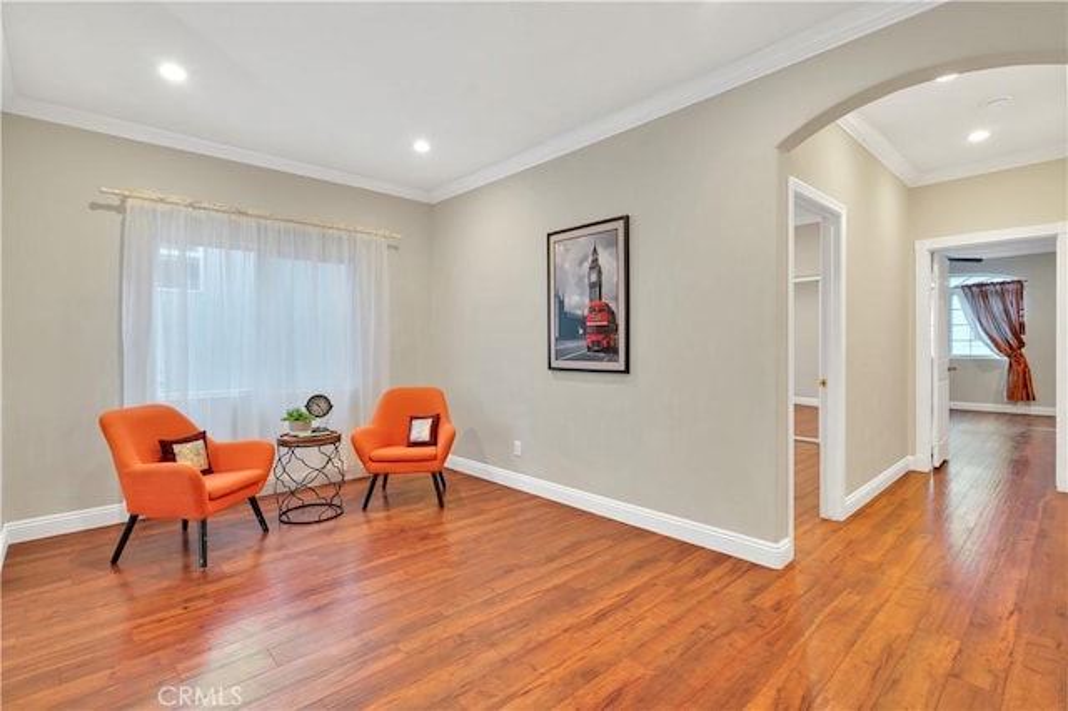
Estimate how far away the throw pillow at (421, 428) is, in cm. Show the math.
Edges: (408, 430), (438, 430)
Real size ≈ 25.2 cm
Apparent size = 438 − 408 = 30 px
Focal length ≈ 510 px
Distance = focal length × real size ÷ apparent size = 510 × 25.2 ÷ 30 = 428.4 cm
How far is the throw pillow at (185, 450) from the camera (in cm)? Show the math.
Edges: (160, 452), (208, 452)
Real size ≈ 31.0 cm
Apparent size = 208 − 160 = 48 px
Distance = focal length × real size ÷ apparent size = 510 × 31.0 ÷ 48 = 329.4 cm
